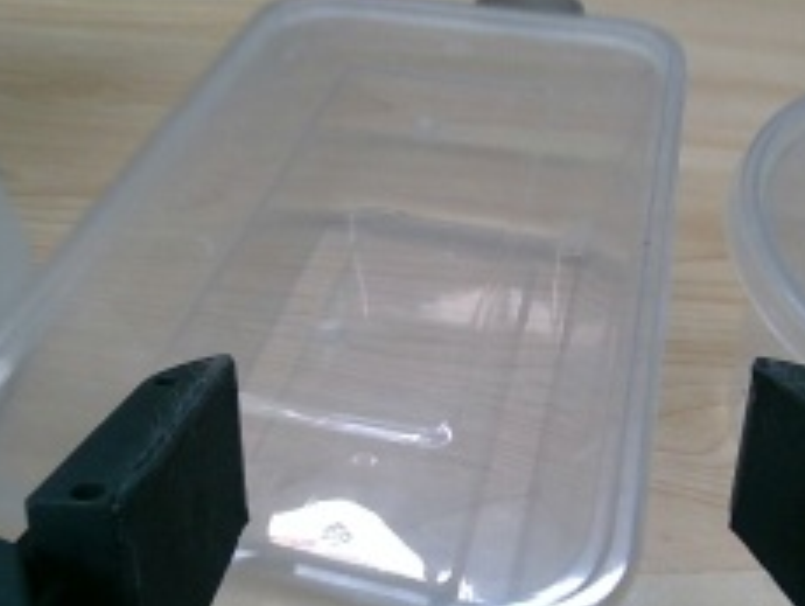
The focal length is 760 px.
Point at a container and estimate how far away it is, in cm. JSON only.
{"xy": [383, 225], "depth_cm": 24.8}
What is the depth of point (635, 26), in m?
0.328
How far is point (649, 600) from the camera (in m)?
0.168
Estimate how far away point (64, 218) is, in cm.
25.5
